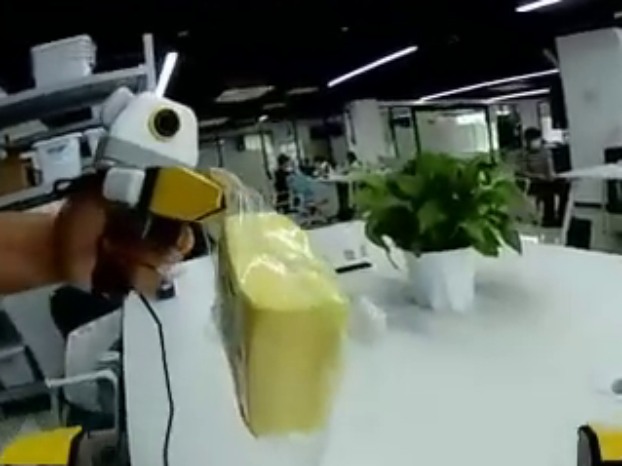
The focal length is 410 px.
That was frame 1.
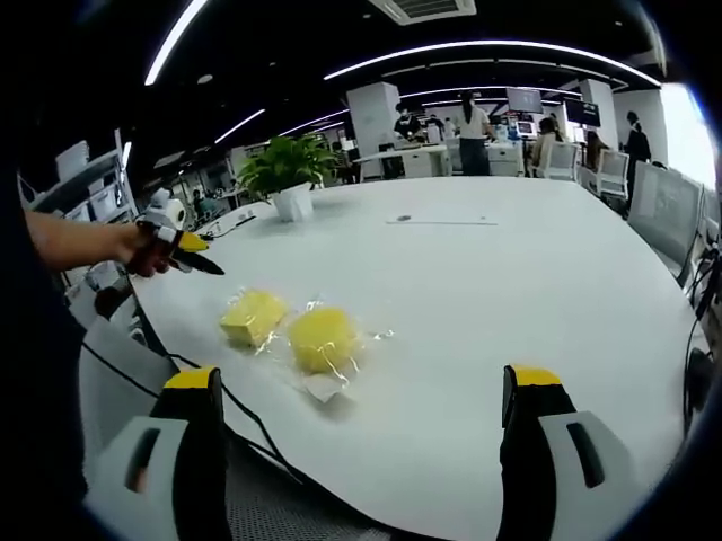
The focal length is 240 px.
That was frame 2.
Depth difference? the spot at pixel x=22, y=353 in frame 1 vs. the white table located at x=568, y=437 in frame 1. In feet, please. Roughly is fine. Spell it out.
five feet
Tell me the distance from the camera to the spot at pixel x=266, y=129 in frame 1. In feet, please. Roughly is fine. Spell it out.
nineteen feet
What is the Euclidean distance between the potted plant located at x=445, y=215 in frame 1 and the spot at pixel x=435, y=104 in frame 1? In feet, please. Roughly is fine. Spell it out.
eighteen feet
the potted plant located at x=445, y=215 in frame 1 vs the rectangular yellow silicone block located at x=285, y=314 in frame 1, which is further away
the potted plant
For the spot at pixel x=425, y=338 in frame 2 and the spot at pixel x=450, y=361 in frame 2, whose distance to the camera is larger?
the spot at pixel x=425, y=338 in frame 2
